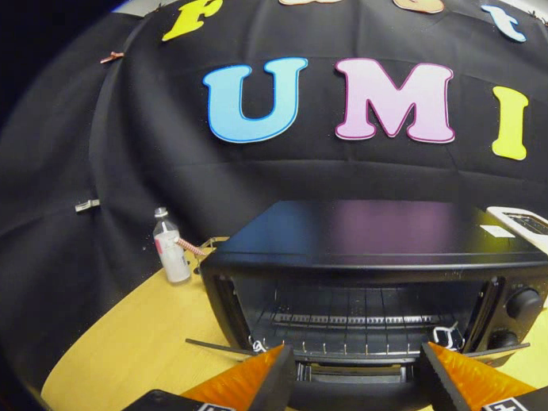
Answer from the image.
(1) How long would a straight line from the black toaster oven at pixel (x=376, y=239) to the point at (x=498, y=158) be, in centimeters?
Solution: Straight line: 73.2 cm.
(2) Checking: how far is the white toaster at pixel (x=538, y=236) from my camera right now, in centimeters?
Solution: Somewhere near 22.7 cm.
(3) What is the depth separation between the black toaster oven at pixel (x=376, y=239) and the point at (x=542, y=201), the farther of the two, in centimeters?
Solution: The gap is 33.7 cm.
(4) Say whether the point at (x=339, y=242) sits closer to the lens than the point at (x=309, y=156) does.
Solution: yes
